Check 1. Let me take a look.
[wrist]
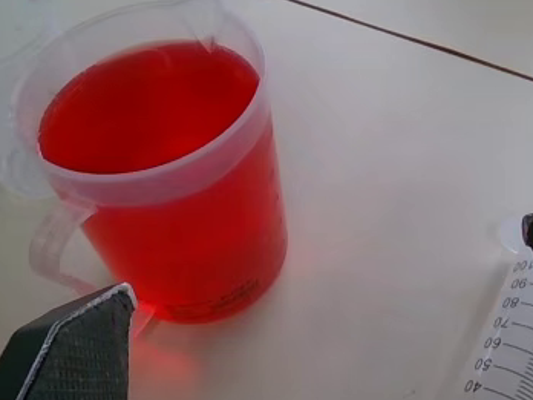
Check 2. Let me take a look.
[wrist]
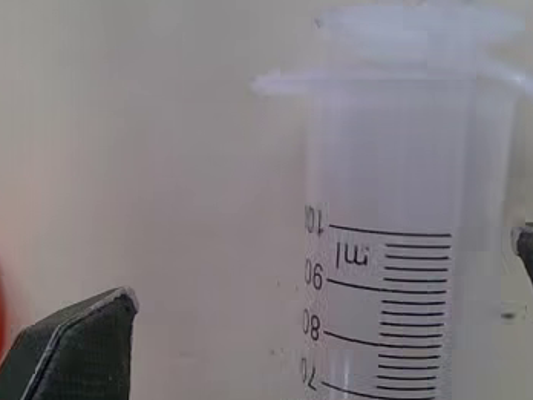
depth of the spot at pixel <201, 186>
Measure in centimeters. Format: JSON {"value_cm": 12.7}
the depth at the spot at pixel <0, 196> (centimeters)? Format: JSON {"value_cm": 14.3}
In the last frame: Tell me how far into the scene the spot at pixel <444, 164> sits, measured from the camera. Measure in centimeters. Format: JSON {"value_cm": 9.1}
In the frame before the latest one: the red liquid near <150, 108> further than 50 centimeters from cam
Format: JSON {"value": false}
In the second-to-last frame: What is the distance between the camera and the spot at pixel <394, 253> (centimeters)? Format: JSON {"value_cm": 25.8}
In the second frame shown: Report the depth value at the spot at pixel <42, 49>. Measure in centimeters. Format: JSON {"value_cm": 13.5}
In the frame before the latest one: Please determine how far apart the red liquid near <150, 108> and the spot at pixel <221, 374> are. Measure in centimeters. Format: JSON {"value_cm": 10.4}
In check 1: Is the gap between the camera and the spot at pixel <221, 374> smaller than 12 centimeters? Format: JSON {"value": false}
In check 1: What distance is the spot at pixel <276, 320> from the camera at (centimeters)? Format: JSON {"value_cm": 24.1}
